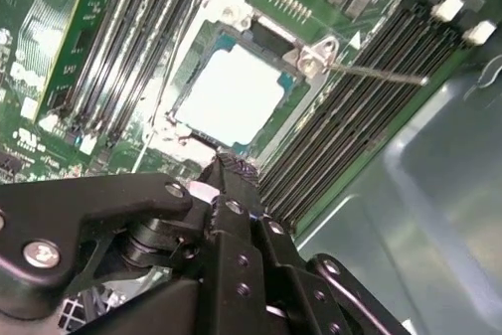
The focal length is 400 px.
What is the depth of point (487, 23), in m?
0.17
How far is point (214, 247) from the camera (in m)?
0.09
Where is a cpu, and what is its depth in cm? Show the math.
Location: (234, 94)
Edge pixels: (210, 136), (257, 58)
Apparent size = √((257 - 210)² + (136 - 58)²) = 91 px
Actual size ≈ 4.9 cm
Distance = focal length · actual size / apparent size = 400 · 4.9 / 91 = 21.5 cm
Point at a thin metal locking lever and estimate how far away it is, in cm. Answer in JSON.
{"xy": [378, 73], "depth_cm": 20.4}
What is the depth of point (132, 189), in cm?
10.2
